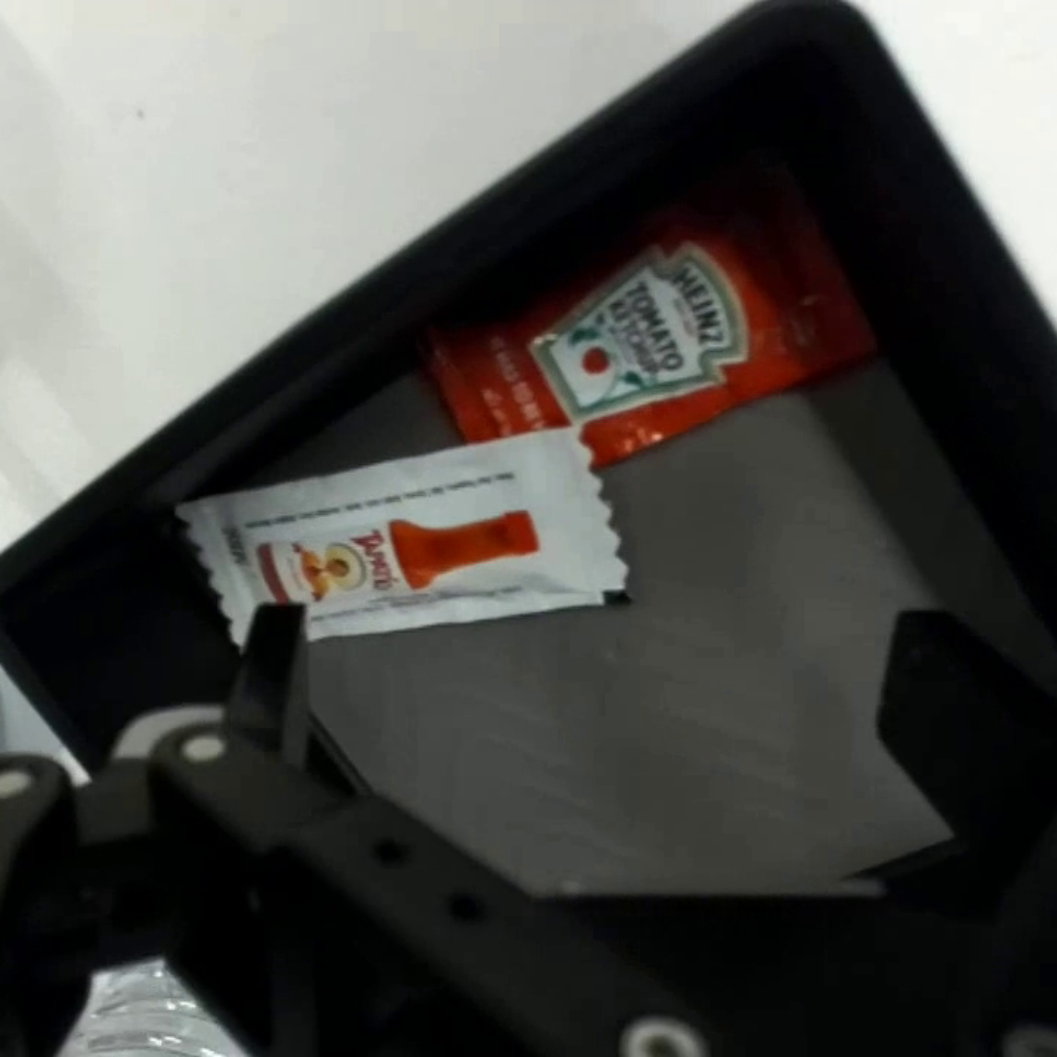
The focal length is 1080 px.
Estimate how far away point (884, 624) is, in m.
0.204
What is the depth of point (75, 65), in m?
0.204
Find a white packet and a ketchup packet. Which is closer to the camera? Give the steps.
White packet: at (449, 538), depth: about 21.1 cm
Ketchup packet: at (705, 317), depth: about 18.4 cm
Comparison: 18.4 < 21.1
Closer to the camera: ketchup packet
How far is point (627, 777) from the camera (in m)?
0.231
